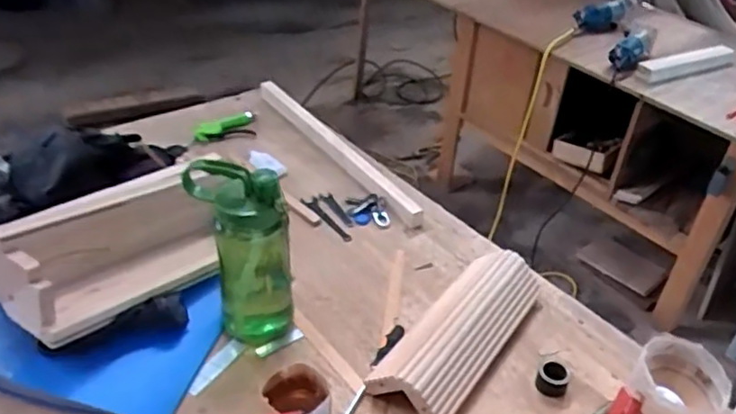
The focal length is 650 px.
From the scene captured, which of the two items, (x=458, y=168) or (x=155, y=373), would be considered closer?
(x=155, y=373)

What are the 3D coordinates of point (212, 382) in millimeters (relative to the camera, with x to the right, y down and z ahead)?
(-204, 232, 874)

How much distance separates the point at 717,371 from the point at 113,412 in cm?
77.6

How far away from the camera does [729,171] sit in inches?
68.75

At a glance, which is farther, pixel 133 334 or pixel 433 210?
pixel 433 210

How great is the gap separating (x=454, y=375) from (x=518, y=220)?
1.72m

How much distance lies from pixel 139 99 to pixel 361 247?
5.084 feet

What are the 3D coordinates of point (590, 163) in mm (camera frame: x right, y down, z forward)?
(722, -142, 2041)

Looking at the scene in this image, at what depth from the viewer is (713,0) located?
2.49 metres

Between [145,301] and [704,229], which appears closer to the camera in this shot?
[145,301]

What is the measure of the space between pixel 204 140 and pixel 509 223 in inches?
58.58

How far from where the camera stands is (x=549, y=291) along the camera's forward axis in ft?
3.49

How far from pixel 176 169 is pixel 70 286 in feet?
0.76

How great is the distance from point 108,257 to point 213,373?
0.21m

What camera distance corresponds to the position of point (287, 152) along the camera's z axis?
130.4 cm

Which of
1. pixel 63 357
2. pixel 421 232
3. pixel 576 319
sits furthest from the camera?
pixel 421 232

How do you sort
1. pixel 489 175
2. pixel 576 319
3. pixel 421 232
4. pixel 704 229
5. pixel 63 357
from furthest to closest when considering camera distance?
pixel 489 175
pixel 704 229
pixel 421 232
pixel 576 319
pixel 63 357

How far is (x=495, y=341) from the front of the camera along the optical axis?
37.26 inches

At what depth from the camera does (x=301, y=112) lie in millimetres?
1336

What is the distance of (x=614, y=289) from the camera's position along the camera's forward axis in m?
2.21

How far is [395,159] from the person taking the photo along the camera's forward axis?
9.044 ft

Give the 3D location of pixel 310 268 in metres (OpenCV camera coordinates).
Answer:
(-0.093, 0.102, 1.080)

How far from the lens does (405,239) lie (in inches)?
45.53
